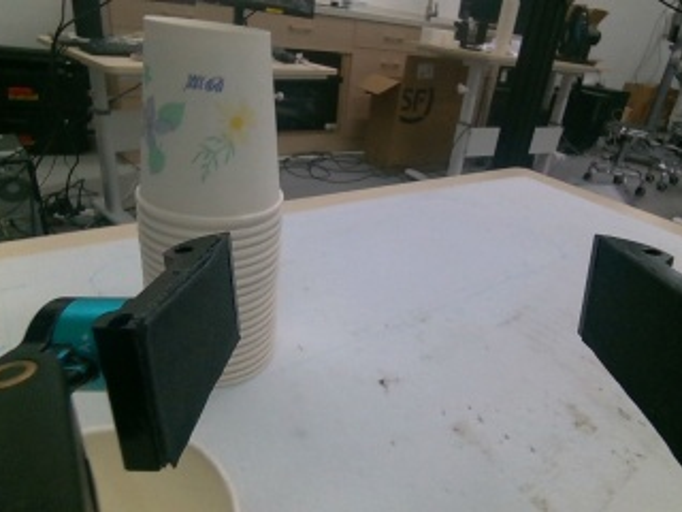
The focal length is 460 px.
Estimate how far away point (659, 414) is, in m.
0.08
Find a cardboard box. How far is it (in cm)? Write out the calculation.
Pixel: (414, 112)
Endpoints: (404, 169), (415, 57)
Size in the image = sqrt((415 - 404)^2 + (169 - 57)^2) = 113 px
Physical size ≈ 63.4 cm
Distance = focal length * physical size / size in the image = 460 * 63.4 / 113 = 258.1 cm
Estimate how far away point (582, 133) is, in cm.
383.7
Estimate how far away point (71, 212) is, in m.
1.75
